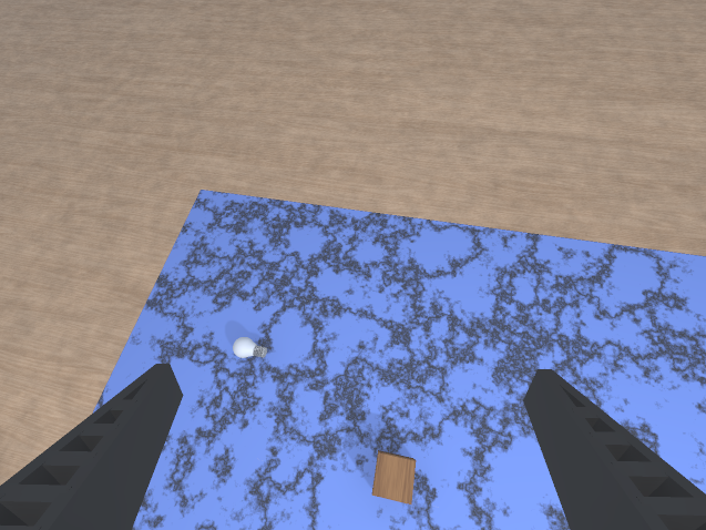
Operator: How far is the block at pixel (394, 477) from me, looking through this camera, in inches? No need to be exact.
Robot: around 12 in
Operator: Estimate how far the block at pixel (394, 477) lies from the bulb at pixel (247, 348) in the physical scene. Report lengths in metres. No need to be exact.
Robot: around 0.20 m
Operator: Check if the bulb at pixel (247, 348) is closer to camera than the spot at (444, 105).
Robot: yes
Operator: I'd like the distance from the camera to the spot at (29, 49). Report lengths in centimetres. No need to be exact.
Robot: around 181 cm
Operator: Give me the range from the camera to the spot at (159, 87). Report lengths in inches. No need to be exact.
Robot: around 63 in
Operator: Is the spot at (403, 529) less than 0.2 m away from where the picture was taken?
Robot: no
